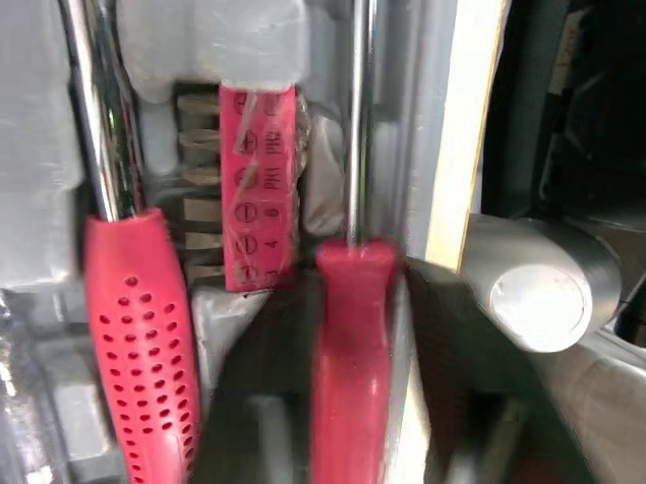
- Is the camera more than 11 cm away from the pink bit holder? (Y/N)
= N.
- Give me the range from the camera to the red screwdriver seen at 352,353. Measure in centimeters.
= 9.5
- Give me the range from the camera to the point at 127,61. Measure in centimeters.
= 7.7
